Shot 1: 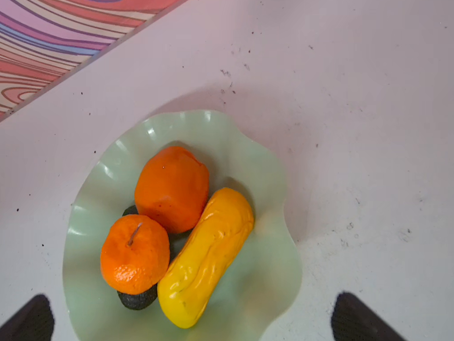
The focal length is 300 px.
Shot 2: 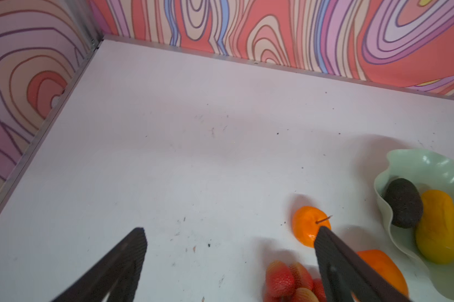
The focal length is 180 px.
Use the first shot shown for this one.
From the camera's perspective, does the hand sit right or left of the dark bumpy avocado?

right

